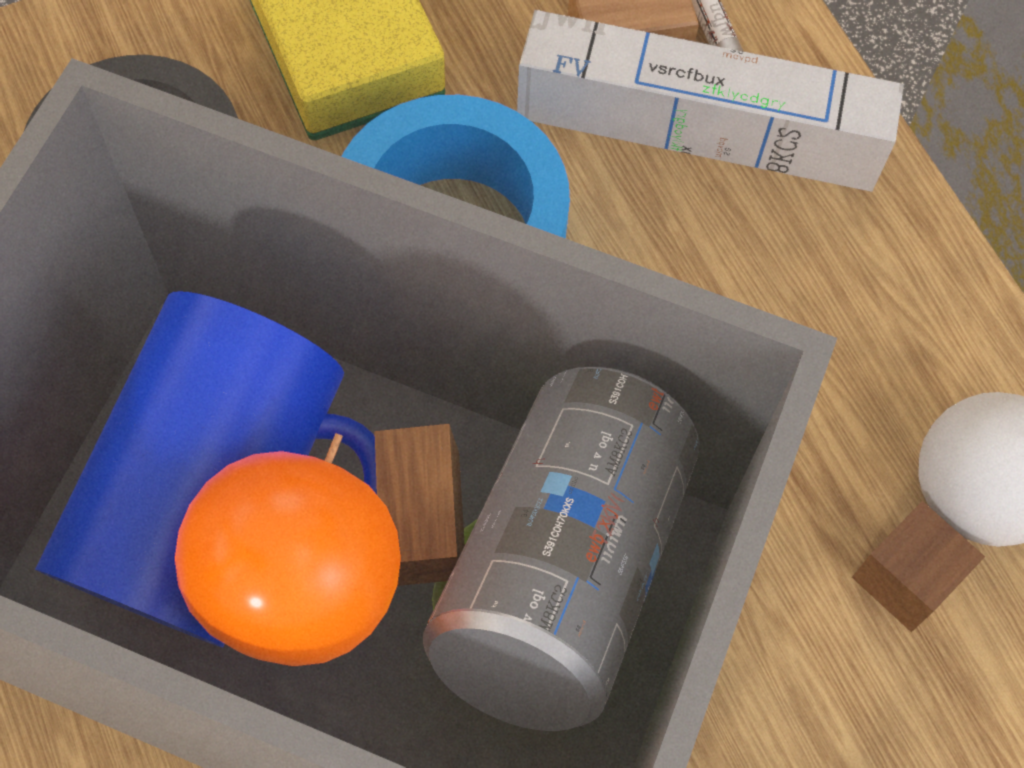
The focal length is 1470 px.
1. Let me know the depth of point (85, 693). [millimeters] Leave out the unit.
533
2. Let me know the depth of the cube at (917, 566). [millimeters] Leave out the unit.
617
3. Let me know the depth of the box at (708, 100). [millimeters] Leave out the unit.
696
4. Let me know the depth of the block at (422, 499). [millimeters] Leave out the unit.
526
